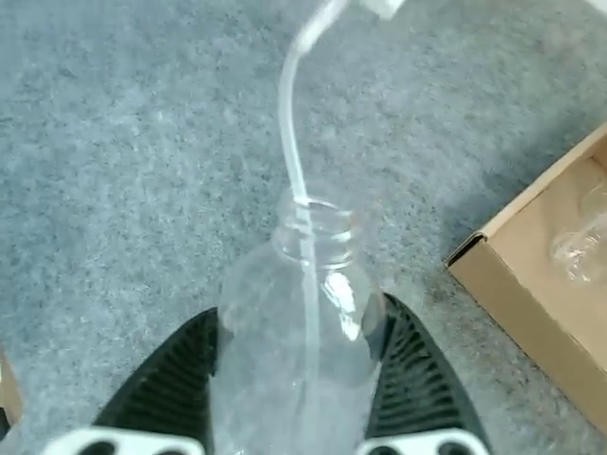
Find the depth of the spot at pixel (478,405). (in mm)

205 millimetres

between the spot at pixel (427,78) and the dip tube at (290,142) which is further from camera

The spot at pixel (427,78)

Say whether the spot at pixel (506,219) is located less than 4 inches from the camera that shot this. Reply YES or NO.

NO

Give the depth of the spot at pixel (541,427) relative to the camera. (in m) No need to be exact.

0.20 metres

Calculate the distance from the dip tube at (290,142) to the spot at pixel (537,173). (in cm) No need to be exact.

16 centimetres

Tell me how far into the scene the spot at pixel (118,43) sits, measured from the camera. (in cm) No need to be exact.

27 centimetres

